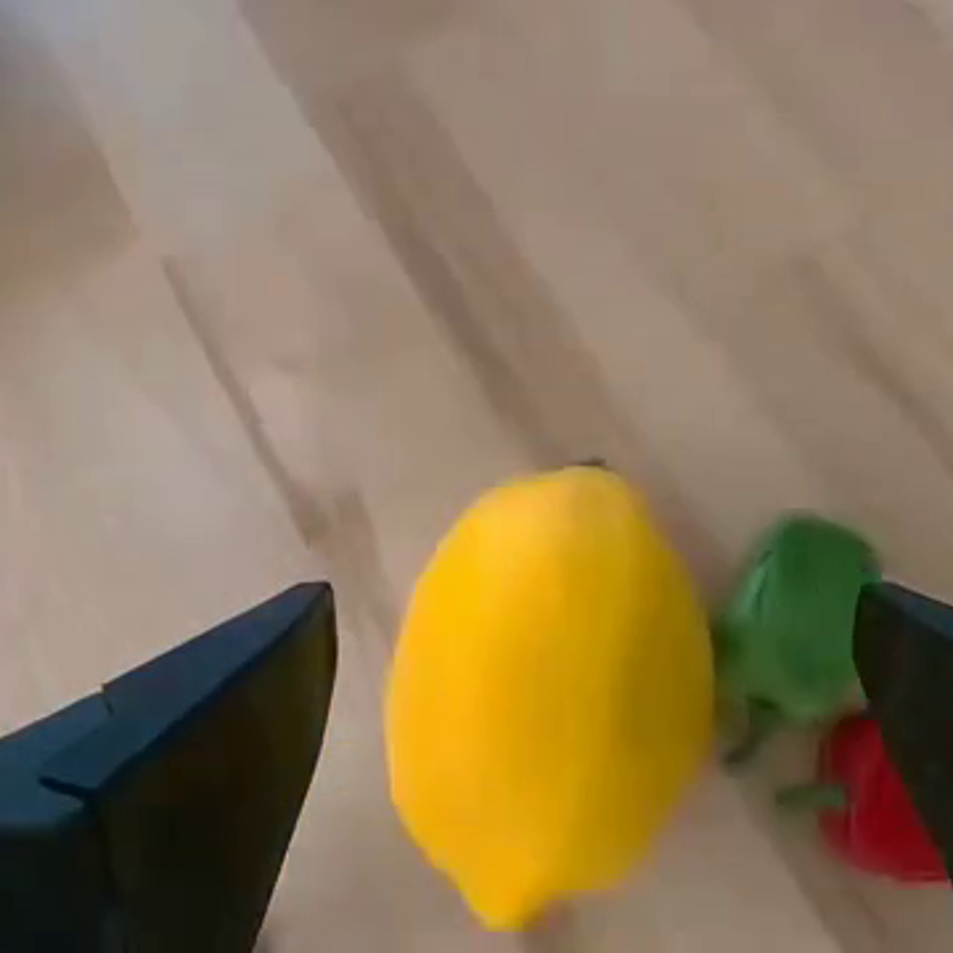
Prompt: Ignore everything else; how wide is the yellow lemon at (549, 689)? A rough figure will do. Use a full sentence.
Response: Edge to edge, the yellow lemon at (549, 689) spans 54 millimeters.

